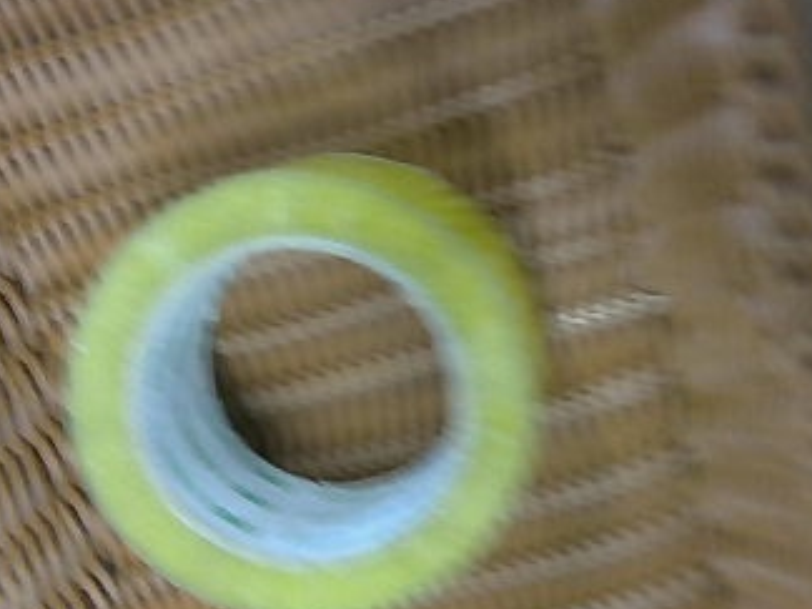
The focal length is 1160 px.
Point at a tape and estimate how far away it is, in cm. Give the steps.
Position in the image: (249, 535)
Endpoints: (68, 388), (540, 388)
Span in the image = 540 - 68 = 472 px
Real span ≈ 11.1 cm
Depth = focal length · real span / span in the image = 1160 · 11.1 / 472 = 27.3 cm
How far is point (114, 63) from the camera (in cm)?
30.4
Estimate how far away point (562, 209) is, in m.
0.31
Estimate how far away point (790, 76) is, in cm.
24.1
